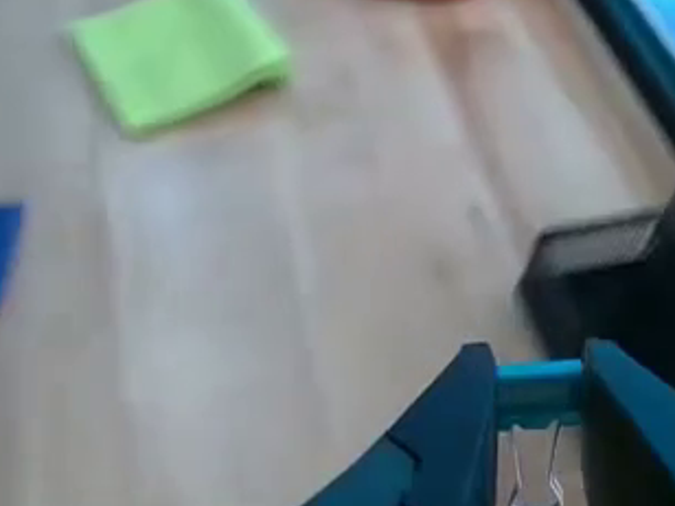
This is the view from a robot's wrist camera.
Tell me if the point at column 568, row 285 is farther away than the blue binder clip near column 533, row 382. Yes
Are the camera and the point at column 161, row 452 separated by more than 55 centimeters? No
Measure the straight-line distance from the point at column 406, row 364 to the blue binder clip near column 533, row 382. Around 15.3 centimeters
which one closer to camera, the point at column 575, row 20 or the point at column 220, row 220? The point at column 220, row 220
Find the distance between the point at column 406, row 364 and the camera. Around 25.1 centimeters
In this picture, how far from the camera is the point at column 303, row 145? Around 31.1 centimeters
What depth does the camera see the point at column 82, row 353 at? Around 25.3 centimeters
